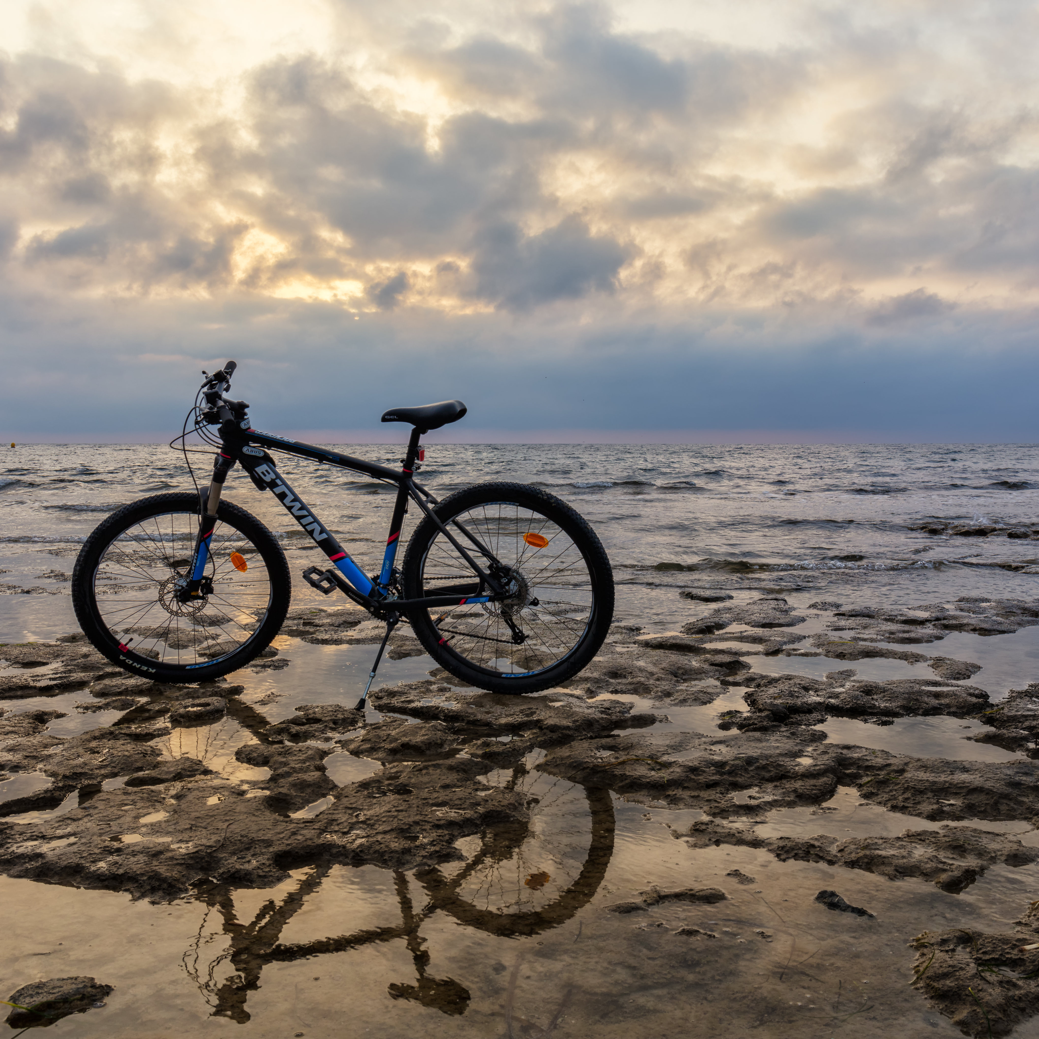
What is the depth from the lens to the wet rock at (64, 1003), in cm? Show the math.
Edge pixels: (9, 1005), (111, 987)
Real size across the view ≈ 21.0 cm
Size in the image = √((111 - 9)² + (1005 - 987)²) = 104 px
Focal length ≈ 790 px
Depth = focal length × real size / size in the image = 790 × 21.0 / 104 = 159.5 cm
